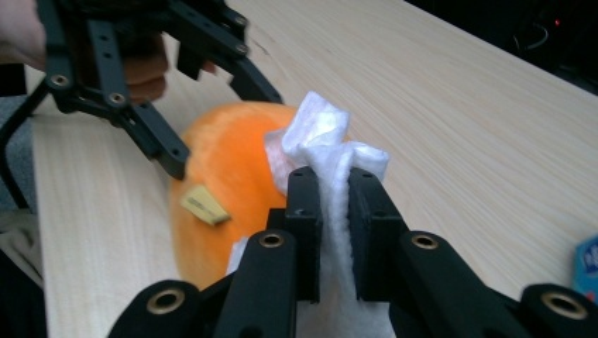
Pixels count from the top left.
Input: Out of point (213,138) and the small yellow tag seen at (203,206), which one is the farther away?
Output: Point (213,138)
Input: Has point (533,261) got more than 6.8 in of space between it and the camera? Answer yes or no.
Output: Yes
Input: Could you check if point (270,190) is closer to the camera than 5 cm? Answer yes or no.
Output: No
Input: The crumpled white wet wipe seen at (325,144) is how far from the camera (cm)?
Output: 11.8 cm
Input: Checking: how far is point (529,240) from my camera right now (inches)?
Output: 9.3 in
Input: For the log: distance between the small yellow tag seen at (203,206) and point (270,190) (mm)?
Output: 25 mm
